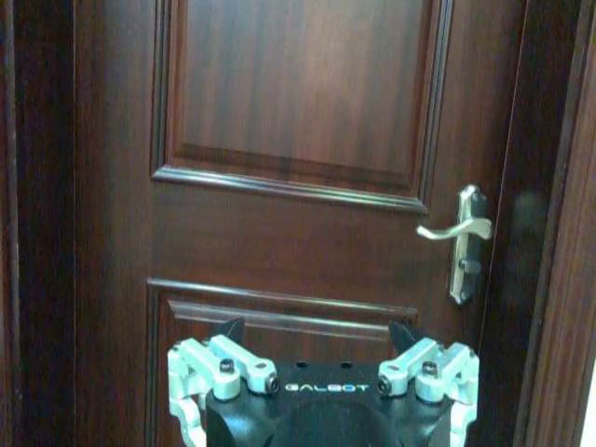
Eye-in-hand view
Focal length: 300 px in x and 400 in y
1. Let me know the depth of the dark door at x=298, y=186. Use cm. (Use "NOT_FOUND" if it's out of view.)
47
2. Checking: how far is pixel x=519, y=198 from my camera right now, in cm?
43
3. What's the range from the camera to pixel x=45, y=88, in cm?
39
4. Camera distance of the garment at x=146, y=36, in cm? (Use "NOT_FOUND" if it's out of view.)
NOT_FOUND
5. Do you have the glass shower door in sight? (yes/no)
No
